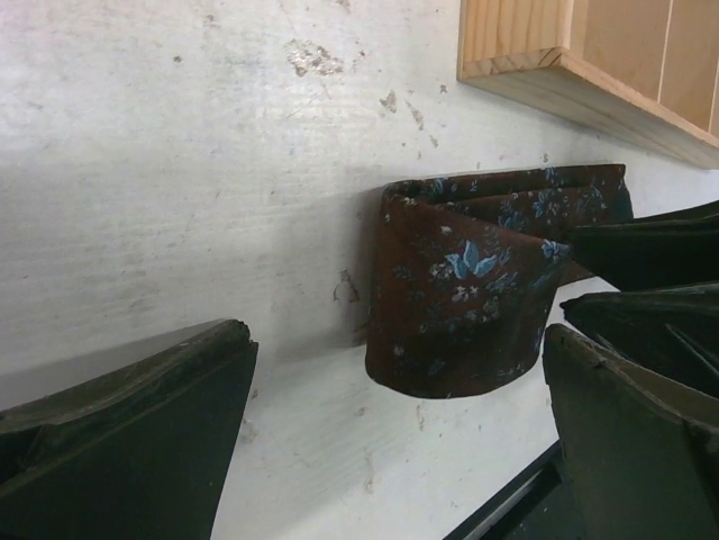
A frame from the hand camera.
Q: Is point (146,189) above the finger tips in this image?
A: Yes.
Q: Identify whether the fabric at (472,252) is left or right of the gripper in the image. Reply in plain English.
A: To center on the fabric at (472,252), the arm must translate right.
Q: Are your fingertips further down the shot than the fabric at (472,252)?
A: Yes.
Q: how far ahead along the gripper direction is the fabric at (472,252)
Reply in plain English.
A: Measured along the approach axis, the fingertips are short of the fabric at (472,252) by 2.0 centimetres.
